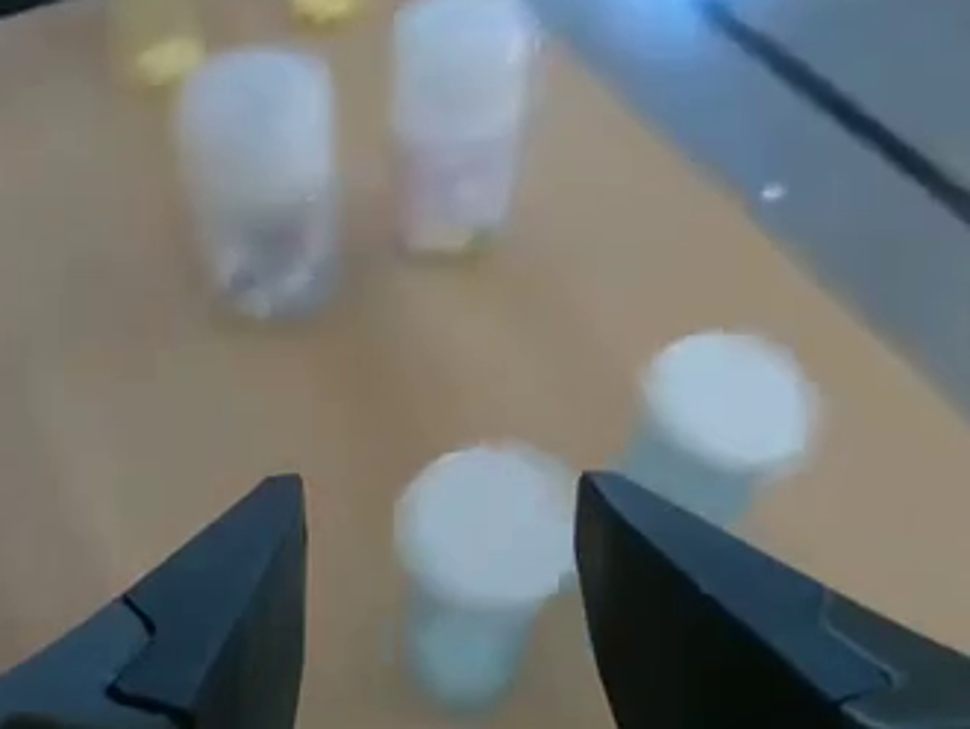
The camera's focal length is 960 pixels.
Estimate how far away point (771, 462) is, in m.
0.150
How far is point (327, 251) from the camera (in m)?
0.237
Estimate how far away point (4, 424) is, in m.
0.394
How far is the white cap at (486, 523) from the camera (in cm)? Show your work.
Actual size: about 2.5 cm
Edge pixels: (486, 445), (486, 607)
Size in the image = 607 - 445 = 162 px
Distance = focal length * actual size / size in the image = 960 * 2.5 / 162 = 14.8 cm
